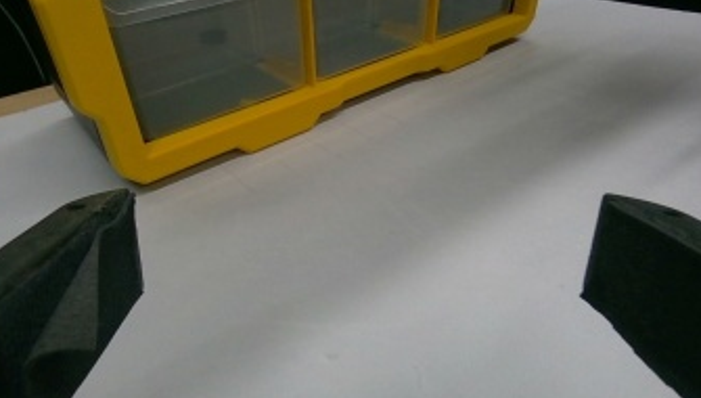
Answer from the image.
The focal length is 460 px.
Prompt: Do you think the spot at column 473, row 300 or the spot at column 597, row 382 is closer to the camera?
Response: spot at column 597, row 382

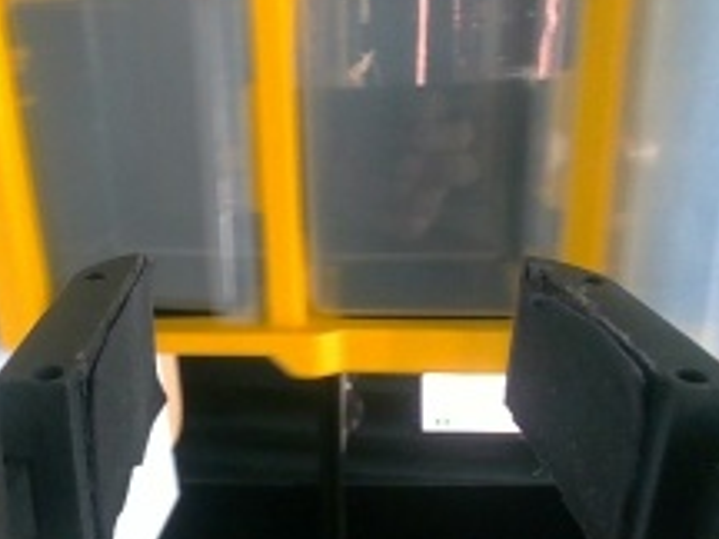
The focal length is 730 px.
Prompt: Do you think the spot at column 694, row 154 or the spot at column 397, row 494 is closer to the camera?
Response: spot at column 694, row 154

